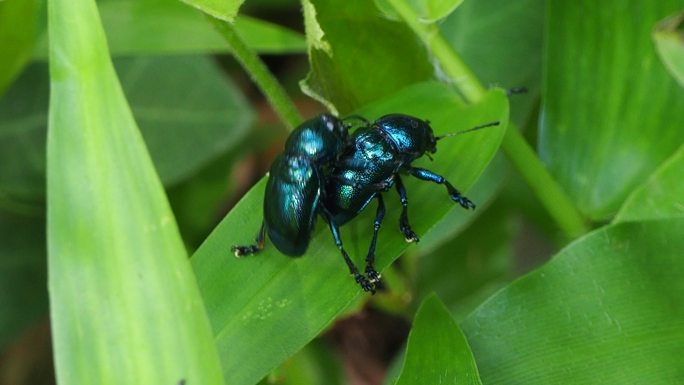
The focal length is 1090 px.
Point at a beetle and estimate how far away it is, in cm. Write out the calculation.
Position in the image: (303, 190)
Edges: (289, 254), (319, 116)
Size in pixels = √((319 − 289)² + (254 − 116)²) = 141 px
Real size ≈ 1.2 cm
Distance from the camera = focal length × real size / size in pixels = 1090 × 1.2 / 141 = 9.3 cm
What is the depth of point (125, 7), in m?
0.12
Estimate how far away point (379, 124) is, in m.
0.10
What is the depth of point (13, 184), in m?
0.13
